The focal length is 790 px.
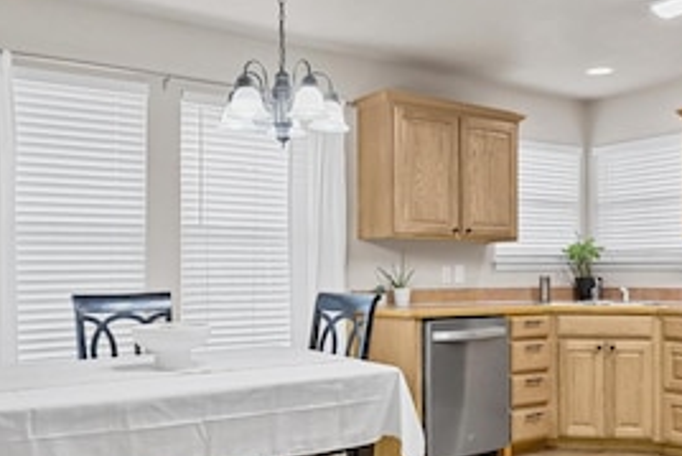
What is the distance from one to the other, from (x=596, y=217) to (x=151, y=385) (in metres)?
4.41

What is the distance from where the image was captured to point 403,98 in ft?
15.9

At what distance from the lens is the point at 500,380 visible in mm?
4734

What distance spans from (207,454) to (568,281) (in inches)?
160

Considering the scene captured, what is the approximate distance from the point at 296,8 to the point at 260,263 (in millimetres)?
1441

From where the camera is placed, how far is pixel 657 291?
5.60m

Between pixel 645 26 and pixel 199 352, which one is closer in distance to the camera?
pixel 199 352

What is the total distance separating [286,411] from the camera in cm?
295

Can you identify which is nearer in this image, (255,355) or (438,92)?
(255,355)

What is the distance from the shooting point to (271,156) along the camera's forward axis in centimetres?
470

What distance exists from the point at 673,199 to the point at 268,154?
2.97m

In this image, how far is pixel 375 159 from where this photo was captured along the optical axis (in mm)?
4923

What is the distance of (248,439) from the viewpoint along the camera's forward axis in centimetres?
286

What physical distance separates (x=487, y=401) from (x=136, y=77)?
2.71 m

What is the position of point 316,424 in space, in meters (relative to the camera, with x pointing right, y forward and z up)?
(-0.09, 3.02, -0.76)

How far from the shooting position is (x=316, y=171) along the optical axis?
189 inches

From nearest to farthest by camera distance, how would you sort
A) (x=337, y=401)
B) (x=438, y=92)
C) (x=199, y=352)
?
(x=337, y=401) → (x=199, y=352) → (x=438, y=92)

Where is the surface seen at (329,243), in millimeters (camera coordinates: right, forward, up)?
(-60, 4828, -98)

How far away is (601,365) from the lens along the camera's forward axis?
4915 millimetres

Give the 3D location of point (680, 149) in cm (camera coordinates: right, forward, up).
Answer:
(245, 555, 57)

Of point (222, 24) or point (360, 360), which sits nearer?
point (360, 360)

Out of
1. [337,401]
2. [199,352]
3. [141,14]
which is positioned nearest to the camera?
[337,401]

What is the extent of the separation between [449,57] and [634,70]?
1.33m
